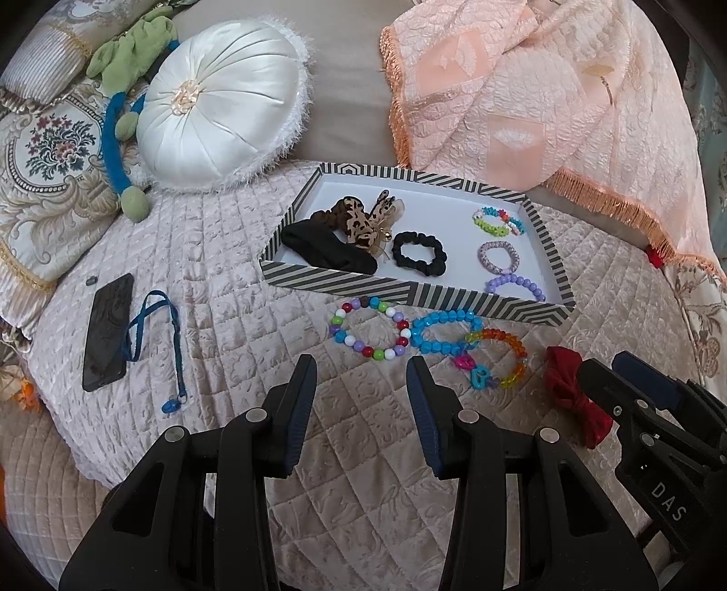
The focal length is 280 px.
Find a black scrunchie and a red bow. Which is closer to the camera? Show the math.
Black scrunchie: pixel (435, 267), depth ≈ 28.5 cm
Red bow: pixel (564, 362), depth ≈ 20.6 cm
Comparison: 20.6 < 28.5
Closer: red bow
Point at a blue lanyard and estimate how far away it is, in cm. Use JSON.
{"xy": [172, 405], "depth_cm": 18.7}
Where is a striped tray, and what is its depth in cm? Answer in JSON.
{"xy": [281, 273], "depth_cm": 26.6}
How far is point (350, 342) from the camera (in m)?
0.236
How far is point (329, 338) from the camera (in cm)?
24.6
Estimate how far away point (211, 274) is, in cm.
29.2
